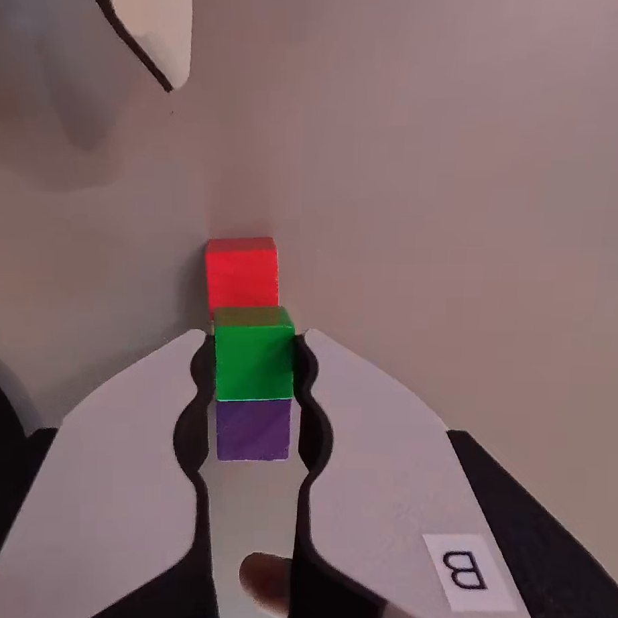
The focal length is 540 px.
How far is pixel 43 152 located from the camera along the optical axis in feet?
0.505

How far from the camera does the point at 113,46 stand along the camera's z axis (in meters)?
0.150

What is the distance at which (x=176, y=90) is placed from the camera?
0.155 m

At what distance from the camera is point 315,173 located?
0.545 ft

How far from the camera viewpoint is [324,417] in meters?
0.097
